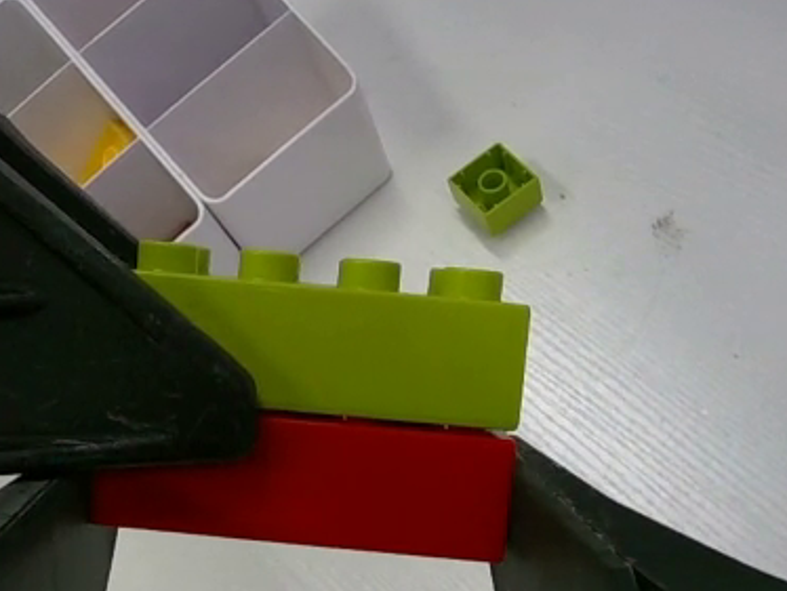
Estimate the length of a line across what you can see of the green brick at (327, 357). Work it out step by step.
Real span ~ 1.9 cm
Endpoints: (323, 412), (334, 286)
Apparent span = sqrt((334 - 323)**2 + (412 - 286)**2) = 126 px
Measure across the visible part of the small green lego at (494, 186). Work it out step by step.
Real span ~ 3.6 cm
Endpoints: (475, 161), (519, 218)
Apparent span = sqrt((519 - 475)**2 + (218 - 161)**2) = 72 px
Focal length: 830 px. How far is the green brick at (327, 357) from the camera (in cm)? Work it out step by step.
Depth = focal length * real span / apparent span = 830 * 1.9 / 126 = 12.5 cm
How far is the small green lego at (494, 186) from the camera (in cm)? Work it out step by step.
Depth = focal length * real span / apparent span = 830 * 3.6 / 72 = 41.5 cm
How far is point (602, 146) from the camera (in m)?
0.408
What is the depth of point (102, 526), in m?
0.131
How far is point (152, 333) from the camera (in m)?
0.116
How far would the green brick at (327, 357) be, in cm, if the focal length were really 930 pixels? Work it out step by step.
Depth = focal length * real span / apparent span = 930 * 1.9 / 126 = 14.0 cm
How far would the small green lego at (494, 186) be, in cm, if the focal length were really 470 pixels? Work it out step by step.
Depth = focal length * real span / apparent span = 470 * 3.6 / 72 = 23.5 cm
